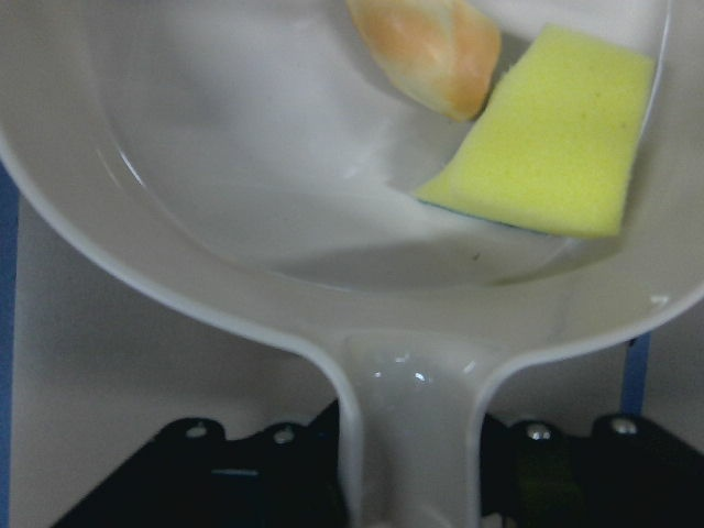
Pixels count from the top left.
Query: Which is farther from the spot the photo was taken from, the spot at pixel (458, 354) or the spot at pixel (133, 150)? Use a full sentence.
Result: Checking the spot at pixel (458, 354) against the spot at pixel (133, 150), the farther from the camera turns out to be the spot at pixel (133, 150).
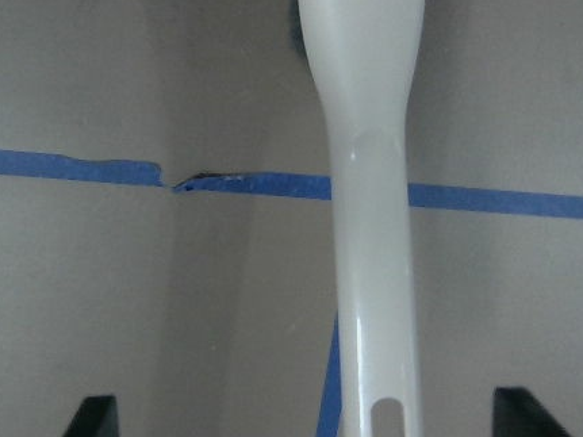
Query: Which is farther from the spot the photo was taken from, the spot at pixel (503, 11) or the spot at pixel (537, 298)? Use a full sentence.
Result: Checking the spot at pixel (503, 11) against the spot at pixel (537, 298), the farther from the camera turns out to be the spot at pixel (537, 298).
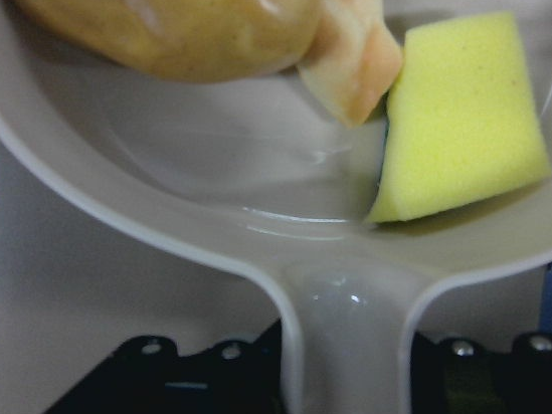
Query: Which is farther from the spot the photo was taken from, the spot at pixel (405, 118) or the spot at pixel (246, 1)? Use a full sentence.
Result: Checking the spot at pixel (405, 118) against the spot at pixel (246, 1), the farther from the camera turns out to be the spot at pixel (405, 118).
